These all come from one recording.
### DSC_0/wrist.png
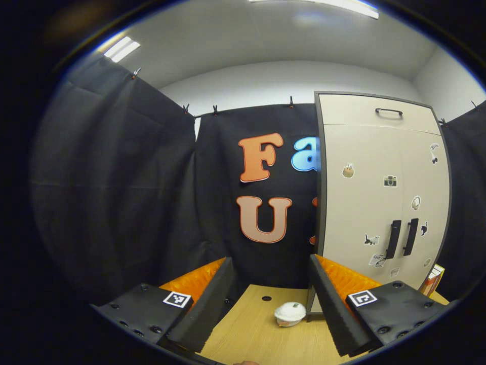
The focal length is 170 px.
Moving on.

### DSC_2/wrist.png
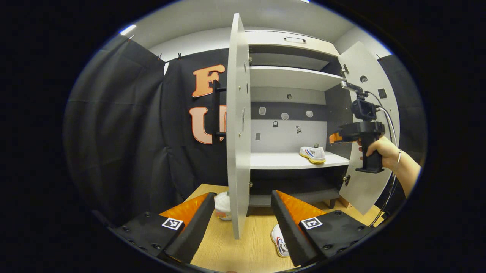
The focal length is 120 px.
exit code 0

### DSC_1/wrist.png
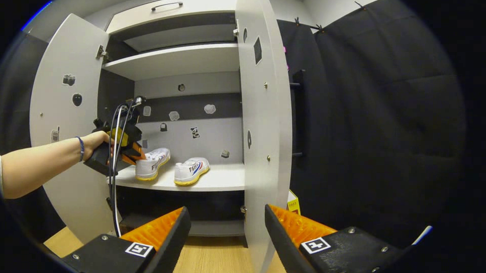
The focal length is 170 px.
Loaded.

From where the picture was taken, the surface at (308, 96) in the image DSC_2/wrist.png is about 546 millimetres away.
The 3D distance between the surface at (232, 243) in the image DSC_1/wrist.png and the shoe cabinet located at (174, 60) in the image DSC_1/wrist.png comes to 837 millimetres.
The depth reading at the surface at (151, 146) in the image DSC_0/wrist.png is 759 millimetres.
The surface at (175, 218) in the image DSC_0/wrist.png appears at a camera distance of 870 millimetres.
